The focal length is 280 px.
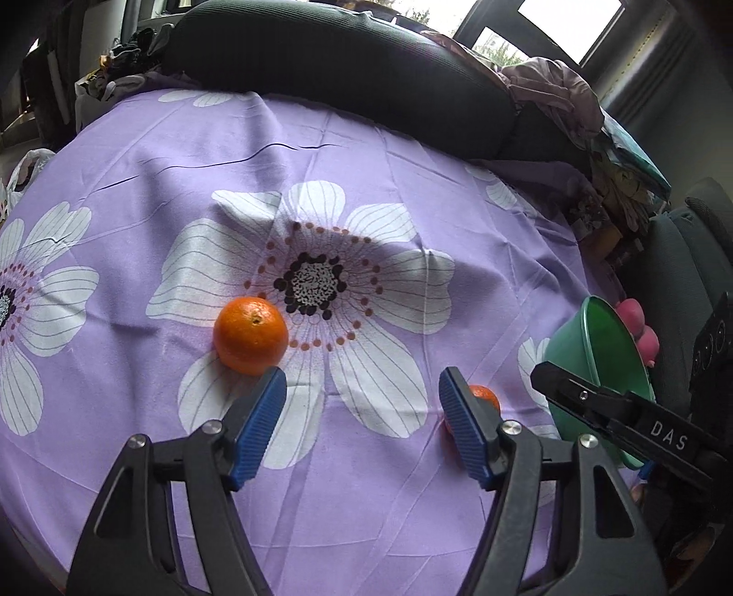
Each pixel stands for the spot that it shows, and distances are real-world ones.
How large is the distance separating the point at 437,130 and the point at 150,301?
0.534 metres

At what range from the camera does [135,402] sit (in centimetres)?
10.4

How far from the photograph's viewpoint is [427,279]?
0.229 m

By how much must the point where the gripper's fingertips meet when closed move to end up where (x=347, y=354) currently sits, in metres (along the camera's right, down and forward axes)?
(-0.014, 0.003, 0.063)

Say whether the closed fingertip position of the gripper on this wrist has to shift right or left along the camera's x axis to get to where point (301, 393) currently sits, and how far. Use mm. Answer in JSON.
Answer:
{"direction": "left", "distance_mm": 41}

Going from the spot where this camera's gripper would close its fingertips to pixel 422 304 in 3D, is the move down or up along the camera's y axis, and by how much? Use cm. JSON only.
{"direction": "up", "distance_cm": 3.1}

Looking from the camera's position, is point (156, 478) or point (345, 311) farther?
point (345, 311)

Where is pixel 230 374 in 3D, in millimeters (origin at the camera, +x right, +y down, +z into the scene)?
(-82, 45, 151)

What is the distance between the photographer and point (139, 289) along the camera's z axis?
0.479 ft

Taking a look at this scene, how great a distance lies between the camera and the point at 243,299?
14.9cm

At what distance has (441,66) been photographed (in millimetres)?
379

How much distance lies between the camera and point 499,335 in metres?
0.232

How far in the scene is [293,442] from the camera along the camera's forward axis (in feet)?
0.477

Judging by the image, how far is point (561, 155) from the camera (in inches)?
18.73

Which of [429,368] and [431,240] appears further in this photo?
[431,240]

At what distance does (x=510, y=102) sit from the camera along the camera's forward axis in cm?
43.2

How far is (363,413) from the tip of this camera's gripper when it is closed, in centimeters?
5.8

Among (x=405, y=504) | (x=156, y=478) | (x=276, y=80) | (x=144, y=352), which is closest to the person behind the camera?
(x=156, y=478)

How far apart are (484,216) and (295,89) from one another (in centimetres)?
39.0

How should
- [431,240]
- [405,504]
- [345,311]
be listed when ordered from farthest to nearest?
1. [431,240]
2. [345,311]
3. [405,504]

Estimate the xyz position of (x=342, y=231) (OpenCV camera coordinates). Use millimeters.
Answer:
(-19, -53, 211)

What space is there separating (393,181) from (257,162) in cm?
15.8

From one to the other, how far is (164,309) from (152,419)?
63mm

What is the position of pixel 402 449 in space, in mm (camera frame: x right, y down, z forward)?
(23, 100, 168)

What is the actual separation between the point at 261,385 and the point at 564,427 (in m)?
0.247

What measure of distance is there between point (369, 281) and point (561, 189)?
0.587 metres

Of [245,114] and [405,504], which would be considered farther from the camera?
[245,114]
